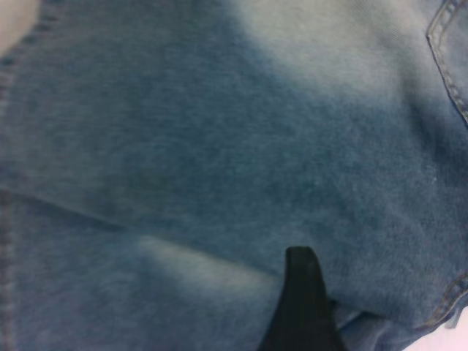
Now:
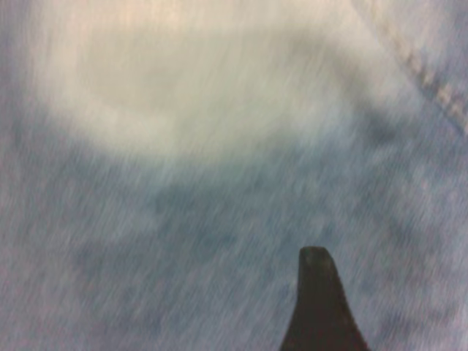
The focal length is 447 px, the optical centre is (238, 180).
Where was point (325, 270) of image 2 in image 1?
on the gripper
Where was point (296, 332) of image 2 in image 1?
on the gripper
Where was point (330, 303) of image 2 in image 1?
on the gripper
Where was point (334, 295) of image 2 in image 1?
on the gripper
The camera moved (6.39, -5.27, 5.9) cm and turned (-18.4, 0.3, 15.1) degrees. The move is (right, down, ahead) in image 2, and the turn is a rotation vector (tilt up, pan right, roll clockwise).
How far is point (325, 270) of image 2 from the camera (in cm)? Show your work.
Match in image 1: it moves with the camera, so can't triangulate
Depth ~ 11.0 cm
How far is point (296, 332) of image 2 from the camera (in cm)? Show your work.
Match in image 1: it moves with the camera, so can't triangulate
Depth ~ 8.6 cm
